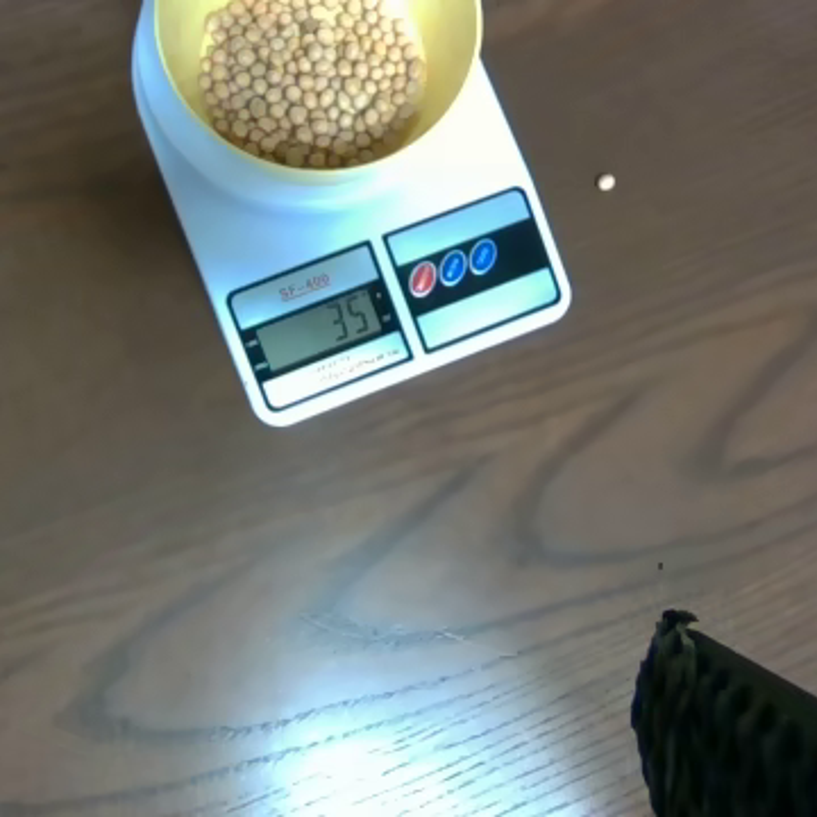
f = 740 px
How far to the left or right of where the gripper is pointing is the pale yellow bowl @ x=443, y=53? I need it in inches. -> 2.2 right
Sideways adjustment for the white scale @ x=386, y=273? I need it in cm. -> 3.6 right
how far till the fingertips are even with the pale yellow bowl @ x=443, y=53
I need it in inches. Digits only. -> 10.0
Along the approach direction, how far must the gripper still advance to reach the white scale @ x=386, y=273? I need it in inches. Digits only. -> 9.6
